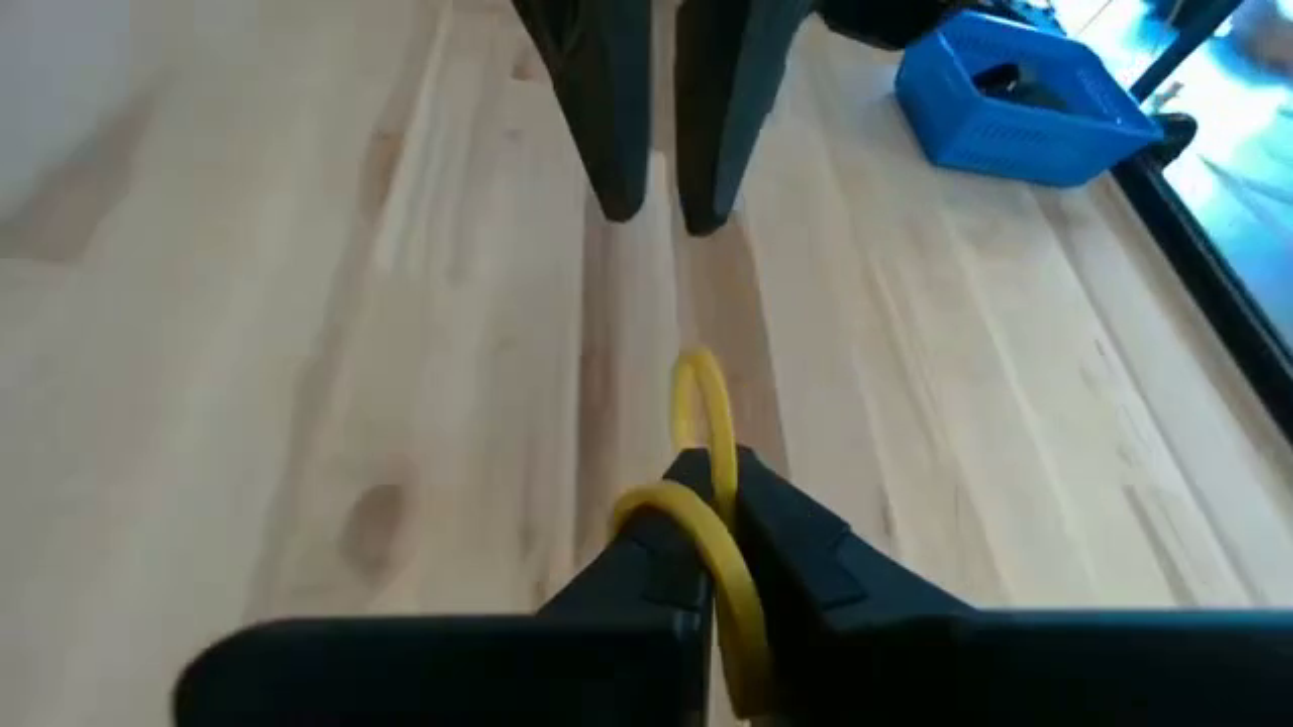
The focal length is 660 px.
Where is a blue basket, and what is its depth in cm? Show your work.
Pixel: (984, 134)
Opposite edges: (898, 73), (1154, 140)
Size in pixels = √((1154 - 898)² + (140 - 73)²) = 265 px
True size ≈ 16.8 cm
Depth = focal length · true size / size in pixels = 660 · 16.8 / 265 = 41.8 cm
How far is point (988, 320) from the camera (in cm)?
35.9
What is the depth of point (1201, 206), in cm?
240.7
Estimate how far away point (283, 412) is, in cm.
22.4
